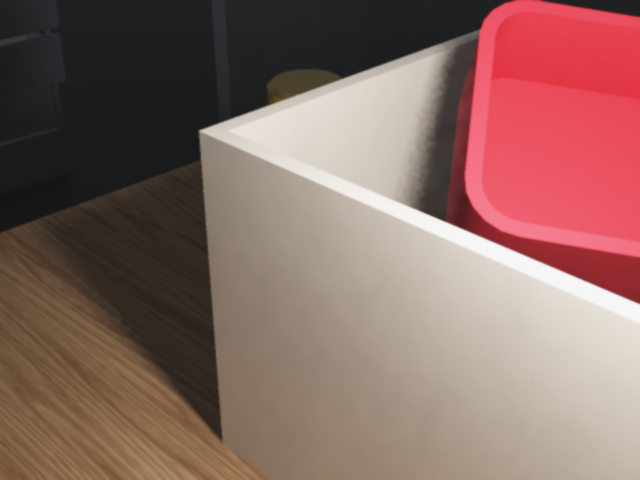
larger camera distance the surface at (524, 173) or the surface at (220, 55) - the surface at (220, 55)
larger camera distance the surface at (17, 17) or the surface at (497, 191) - the surface at (17, 17)
larger camera distance the surface at (588, 439) or the surface at (263, 381) - the surface at (263, 381)
distance the surface at (220, 55) to the surface at (17, 17) - 570 mm
sensor-to-surface at (606, 249) distance - 463 mm
measured distance the surface at (588, 439) to the surface at (497, 191) - 169 mm
